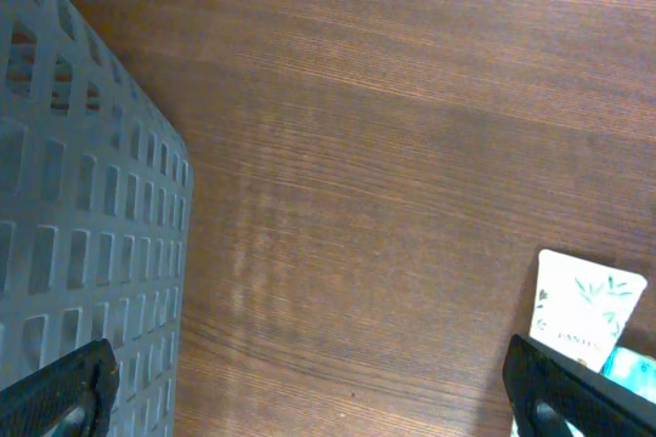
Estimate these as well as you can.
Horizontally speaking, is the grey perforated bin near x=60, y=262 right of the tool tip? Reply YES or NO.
NO

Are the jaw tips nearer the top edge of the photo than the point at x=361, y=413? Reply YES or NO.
YES.

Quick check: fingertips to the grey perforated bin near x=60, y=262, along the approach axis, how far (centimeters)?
7.2 cm or so.

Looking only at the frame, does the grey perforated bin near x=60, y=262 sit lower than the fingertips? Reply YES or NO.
NO.

